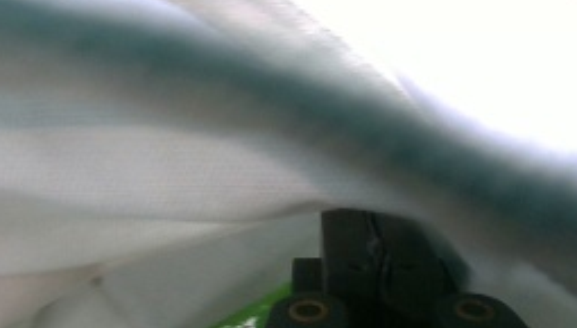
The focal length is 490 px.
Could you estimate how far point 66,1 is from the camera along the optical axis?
0.171 m

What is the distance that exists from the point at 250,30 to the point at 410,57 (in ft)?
0.180

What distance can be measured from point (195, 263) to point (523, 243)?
3.70 inches

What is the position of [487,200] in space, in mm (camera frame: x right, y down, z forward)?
(59, 11, 142)

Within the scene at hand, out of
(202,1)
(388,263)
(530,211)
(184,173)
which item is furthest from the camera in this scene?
(202,1)

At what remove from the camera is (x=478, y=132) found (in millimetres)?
159

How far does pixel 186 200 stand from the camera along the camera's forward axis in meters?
0.122

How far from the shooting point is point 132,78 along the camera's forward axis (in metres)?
0.154

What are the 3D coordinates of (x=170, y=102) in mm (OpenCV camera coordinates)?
(-34, -18, 149)

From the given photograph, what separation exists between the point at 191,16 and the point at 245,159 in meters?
0.065

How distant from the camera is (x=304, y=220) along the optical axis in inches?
5.38

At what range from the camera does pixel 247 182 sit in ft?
0.398

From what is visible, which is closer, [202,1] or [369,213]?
[369,213]

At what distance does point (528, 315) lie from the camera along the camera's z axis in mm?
129

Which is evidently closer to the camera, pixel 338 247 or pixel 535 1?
pixel 338 247

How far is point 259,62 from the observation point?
15.3 cm

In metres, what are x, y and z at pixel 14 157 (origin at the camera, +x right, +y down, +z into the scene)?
(-0.067, -0.001, 0.126)

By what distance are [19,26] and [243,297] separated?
0.367 feet

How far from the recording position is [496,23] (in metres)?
0.171

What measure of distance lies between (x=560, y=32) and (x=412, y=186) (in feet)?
0.273

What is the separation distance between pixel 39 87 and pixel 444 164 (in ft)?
0.401

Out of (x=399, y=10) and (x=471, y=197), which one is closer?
(x=471, y=197)

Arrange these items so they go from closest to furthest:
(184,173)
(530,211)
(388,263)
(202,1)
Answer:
1. (388,263)
2. (184,173)
3. (530,211)
4. (202,1)
